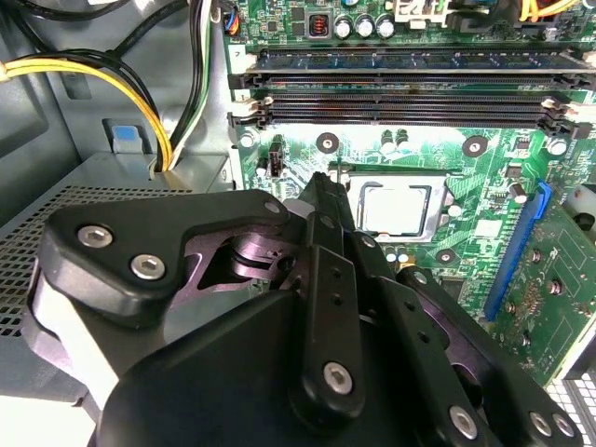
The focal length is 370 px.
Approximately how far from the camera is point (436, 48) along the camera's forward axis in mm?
158

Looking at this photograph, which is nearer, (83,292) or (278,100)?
(83,292)

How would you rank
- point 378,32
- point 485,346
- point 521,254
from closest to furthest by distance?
point 485,346 → point 378,32 → point 521,254

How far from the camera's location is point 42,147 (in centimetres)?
20.8

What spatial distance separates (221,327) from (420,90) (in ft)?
0.495

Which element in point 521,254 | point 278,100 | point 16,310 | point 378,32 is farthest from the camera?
point 521,254

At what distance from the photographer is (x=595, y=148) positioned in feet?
0.589

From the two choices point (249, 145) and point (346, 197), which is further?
point (249, 145)

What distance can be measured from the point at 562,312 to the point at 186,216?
17.5 cm

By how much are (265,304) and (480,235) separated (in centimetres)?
17.9

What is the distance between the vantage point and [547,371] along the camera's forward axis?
0.588 ft

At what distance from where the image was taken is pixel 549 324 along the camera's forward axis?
0.178 meters

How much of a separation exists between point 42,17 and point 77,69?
84 mm

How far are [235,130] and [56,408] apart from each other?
15.3 centimetres

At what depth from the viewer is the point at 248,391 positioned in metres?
0.062

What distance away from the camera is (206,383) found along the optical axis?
60 millimetres

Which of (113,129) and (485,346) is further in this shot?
(113,129)

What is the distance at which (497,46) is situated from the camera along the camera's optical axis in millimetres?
158

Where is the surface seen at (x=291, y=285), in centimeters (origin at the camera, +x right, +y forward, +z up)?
(-0.1, 9.8, -1.7)

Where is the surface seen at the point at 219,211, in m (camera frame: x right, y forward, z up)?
(-0.021, 0.098, 0.003)

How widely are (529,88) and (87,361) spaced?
198mm

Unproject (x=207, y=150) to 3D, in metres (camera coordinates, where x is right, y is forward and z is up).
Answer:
(-0.053, 0.219, 0.042)

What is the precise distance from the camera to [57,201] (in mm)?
184
